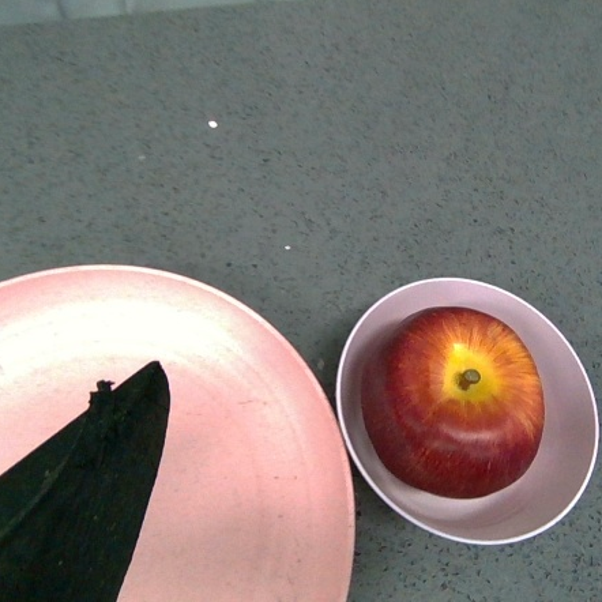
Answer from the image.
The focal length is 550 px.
Sideways, where's the plate at <251, 519> compared to the fingertips, in millimetres? -> 49 mm to the left or so.
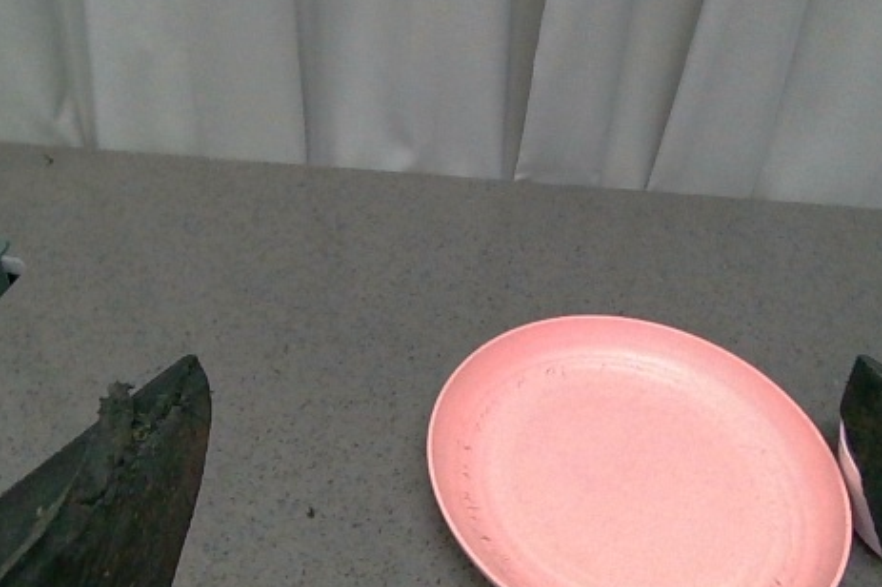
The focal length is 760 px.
Sideways, where's the plate at <629, 479> compared to the fingertips, in millimetres? -> 92 mm to the right or so.
